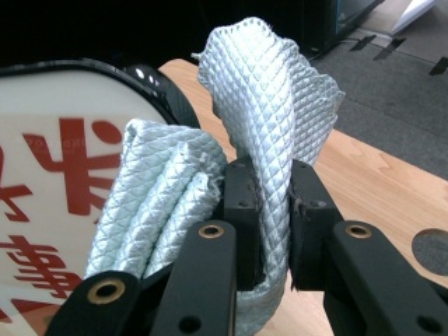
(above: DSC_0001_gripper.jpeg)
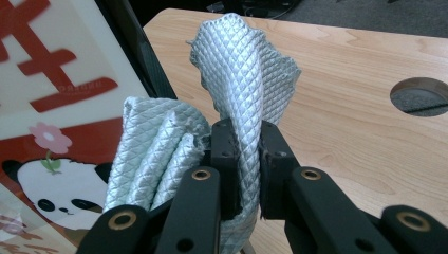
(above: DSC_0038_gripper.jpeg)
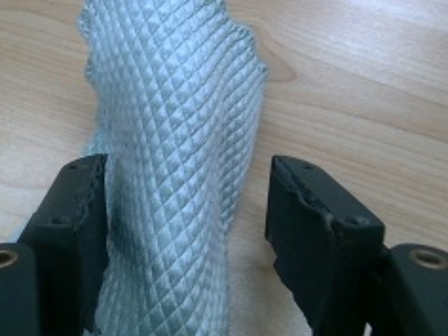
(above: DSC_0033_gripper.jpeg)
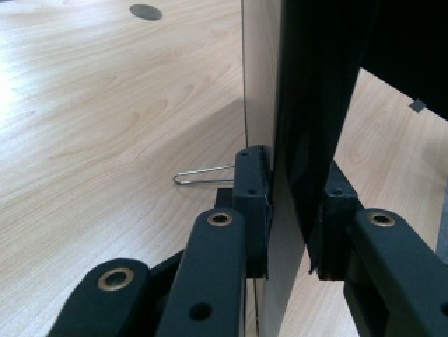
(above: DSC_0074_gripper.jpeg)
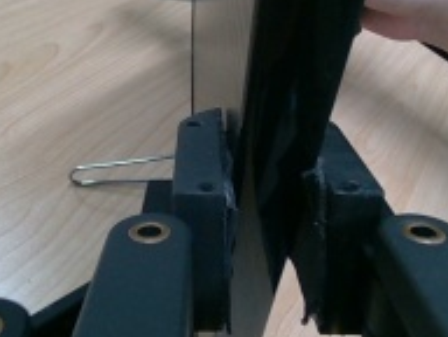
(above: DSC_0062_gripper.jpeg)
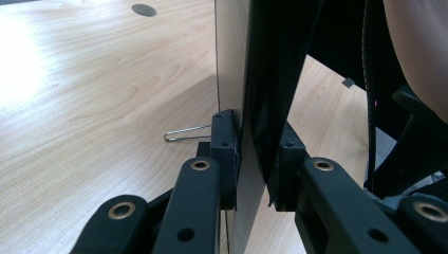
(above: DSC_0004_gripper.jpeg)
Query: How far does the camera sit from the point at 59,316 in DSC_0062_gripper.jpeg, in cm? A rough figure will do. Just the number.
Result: 7
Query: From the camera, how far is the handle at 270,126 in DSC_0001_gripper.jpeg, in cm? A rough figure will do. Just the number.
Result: 9
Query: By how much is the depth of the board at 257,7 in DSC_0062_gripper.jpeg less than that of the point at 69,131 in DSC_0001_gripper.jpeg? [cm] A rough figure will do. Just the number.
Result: 3
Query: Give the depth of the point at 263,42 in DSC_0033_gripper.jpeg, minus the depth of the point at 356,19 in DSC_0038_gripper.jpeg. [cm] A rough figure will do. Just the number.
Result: -108
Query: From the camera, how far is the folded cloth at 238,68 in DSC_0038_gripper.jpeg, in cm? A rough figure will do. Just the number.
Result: 9
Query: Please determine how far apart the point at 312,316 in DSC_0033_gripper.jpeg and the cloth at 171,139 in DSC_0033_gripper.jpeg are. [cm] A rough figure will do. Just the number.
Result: 4
